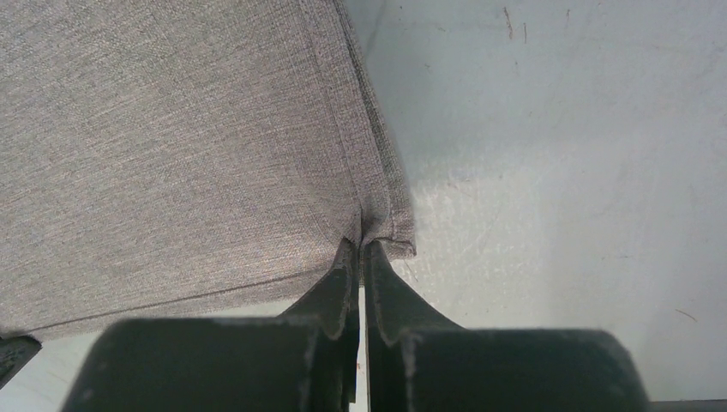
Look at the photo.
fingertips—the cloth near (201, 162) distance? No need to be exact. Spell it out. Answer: Seventy-six millimetres
